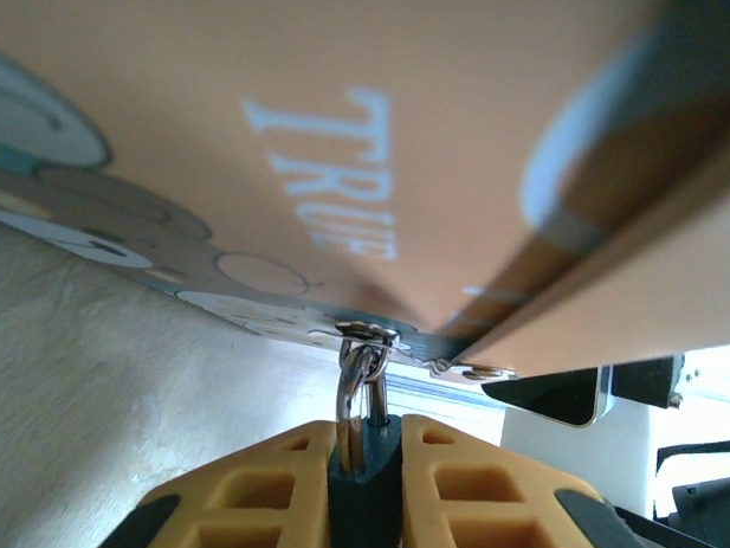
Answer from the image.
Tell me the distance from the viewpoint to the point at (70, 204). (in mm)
around 53 millimetres

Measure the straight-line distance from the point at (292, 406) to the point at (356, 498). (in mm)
around 157 millimetres

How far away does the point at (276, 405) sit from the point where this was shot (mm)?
around 193 millimetres

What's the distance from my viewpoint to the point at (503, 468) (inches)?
around 2.8 inches

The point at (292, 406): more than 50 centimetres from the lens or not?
nope

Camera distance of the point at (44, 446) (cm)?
around 7.1 centimetres

